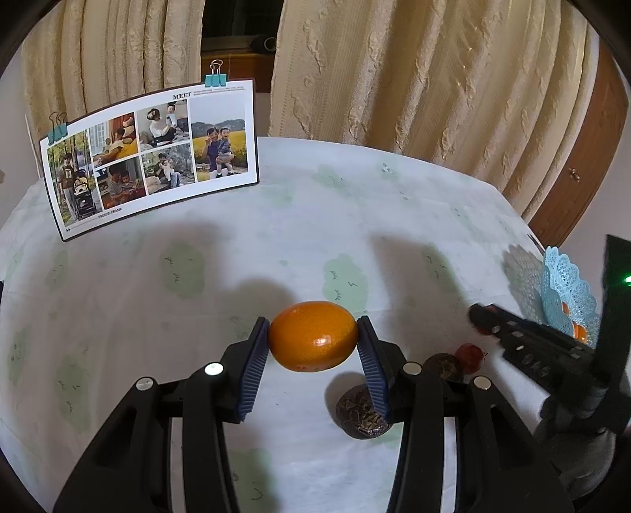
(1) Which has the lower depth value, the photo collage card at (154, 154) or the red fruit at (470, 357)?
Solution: The red fruit.
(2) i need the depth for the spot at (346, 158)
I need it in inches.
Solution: 14.8 inches.
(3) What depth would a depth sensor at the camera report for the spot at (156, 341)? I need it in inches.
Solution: 6.1 inches.
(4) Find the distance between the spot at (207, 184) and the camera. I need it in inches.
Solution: 10.7 inches.
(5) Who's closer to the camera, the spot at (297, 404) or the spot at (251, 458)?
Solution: The spot at (251, 458).
